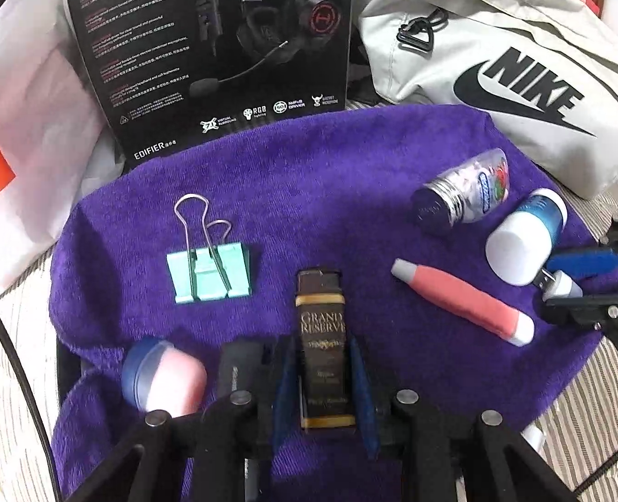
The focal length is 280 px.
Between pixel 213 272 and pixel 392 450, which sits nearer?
pixel 392 450

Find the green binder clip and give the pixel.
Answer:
[210,272]

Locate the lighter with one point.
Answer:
[324,348]

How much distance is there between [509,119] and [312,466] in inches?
11.37

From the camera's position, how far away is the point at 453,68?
18.1 centimetres

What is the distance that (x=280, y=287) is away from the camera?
0.143 metres

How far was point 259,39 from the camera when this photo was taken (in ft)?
0.552

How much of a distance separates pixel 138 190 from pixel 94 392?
125 mm

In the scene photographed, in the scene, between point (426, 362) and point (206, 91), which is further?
point (206, 91)

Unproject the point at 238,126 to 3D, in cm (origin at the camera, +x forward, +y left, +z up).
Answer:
(22.6, 6.2, 11.0)

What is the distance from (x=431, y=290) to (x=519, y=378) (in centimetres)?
7.2

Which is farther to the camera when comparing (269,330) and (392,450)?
(269,330)

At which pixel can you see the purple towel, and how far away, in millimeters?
[327, 183], 183 millimeters

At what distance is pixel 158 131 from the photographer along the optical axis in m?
0.198

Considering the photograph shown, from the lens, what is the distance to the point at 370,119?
0.186m

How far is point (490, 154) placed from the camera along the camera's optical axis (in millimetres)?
152

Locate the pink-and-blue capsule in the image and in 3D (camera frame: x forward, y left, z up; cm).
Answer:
(164, 382), at (10.0, 6.3, -5.5)

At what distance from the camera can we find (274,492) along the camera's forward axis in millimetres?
87

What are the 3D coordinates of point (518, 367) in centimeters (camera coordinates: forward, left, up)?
(11.0, -11.2, -6.0)

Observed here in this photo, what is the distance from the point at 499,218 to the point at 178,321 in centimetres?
21.6

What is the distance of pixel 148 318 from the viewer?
0.135m
